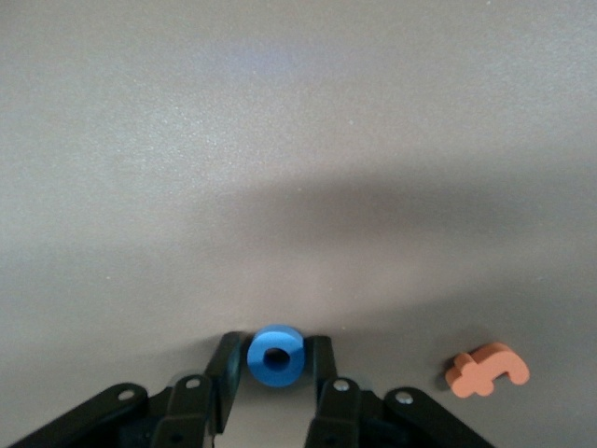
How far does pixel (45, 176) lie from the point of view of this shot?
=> 15 cm
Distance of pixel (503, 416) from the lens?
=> 16 cm
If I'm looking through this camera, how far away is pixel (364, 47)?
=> 14 cm
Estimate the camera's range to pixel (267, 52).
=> 14 cm
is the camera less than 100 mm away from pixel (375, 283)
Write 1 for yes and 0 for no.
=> 0
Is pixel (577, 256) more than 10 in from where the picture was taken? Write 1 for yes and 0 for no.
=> 0
